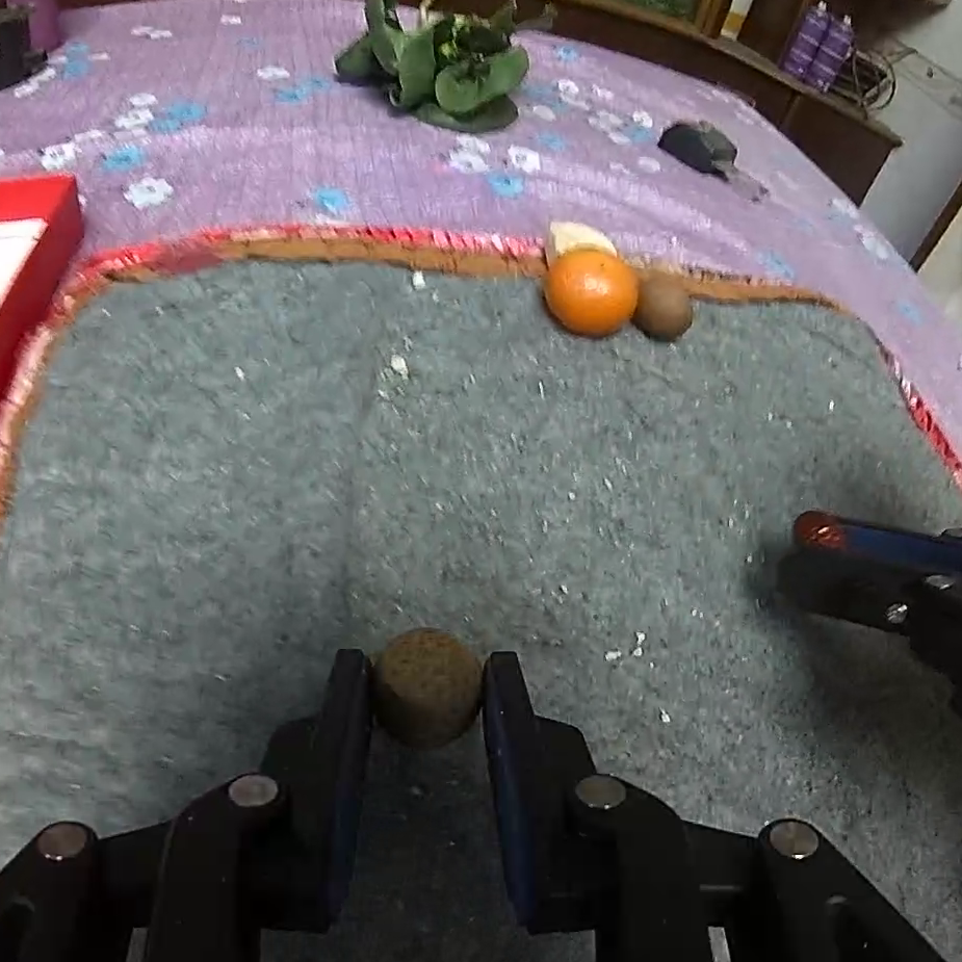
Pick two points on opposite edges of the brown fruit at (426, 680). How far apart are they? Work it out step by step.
Real span ≈ 2.3 cm
Edge pixels: (426, 628), (426, 748)
Span in pixels = 748 - 628 = 120 px
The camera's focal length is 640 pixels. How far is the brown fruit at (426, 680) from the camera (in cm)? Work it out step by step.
Distance from the camera = focal length × real span / span in pixels = 640 × 2.3 / 120 = 12.3 cm
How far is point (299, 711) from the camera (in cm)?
13.3
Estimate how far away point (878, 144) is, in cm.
112.2
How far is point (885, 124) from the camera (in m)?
1.138
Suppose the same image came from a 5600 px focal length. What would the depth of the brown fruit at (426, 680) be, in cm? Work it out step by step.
Distance from the camera = focal length × real span / span in pixels = 5600 × 2.3 / 120 = 107.3 cm
